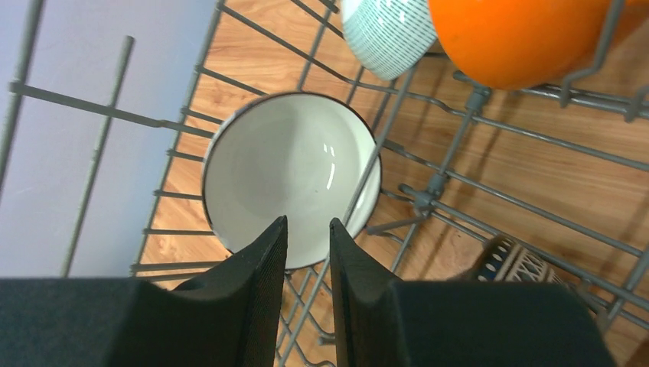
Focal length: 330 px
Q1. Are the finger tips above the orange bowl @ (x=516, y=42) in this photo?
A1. No.

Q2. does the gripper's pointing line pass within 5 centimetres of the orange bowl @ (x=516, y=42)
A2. no

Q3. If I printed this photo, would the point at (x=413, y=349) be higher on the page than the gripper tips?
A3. No.

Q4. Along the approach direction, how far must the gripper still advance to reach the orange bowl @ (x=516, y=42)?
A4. 6.0 centimetres.

